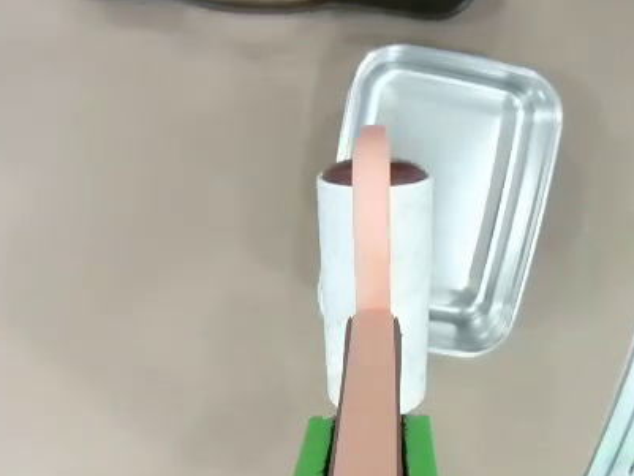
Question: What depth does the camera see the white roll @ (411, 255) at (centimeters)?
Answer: about 20.1 centimeters

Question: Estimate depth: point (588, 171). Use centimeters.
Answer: about 37.9 centimeters

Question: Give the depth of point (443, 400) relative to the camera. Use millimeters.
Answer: about 427 millimeters

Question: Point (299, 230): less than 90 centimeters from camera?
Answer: yes

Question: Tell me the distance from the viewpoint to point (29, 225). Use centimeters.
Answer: about 43.3 centimeters

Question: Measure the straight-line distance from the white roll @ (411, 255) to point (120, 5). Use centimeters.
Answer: about 31.7 centimeters

